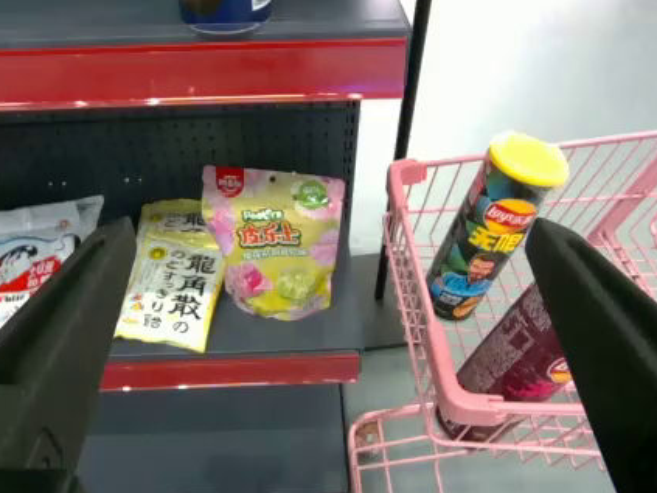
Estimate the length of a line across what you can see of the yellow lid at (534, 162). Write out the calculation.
Actual size ≈ 6.6 cm
Edges: (489, 146), (568, 174)
Size in pixels = √((568 − 489)² + (174 − 146)²) = 84 px
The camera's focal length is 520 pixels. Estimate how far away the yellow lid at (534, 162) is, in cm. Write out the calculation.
Distance = focal length × actual size / size in pixels = 520 × 6.6 / 84 = 40.9 cm
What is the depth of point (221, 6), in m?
0.331
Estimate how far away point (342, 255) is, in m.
0.739
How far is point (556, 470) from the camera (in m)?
0.997
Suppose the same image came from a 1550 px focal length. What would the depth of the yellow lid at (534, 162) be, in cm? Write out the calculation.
Distance = focal length × actual size / size in pixels = 1550 × 6.6 / 84 = 121.8 cm
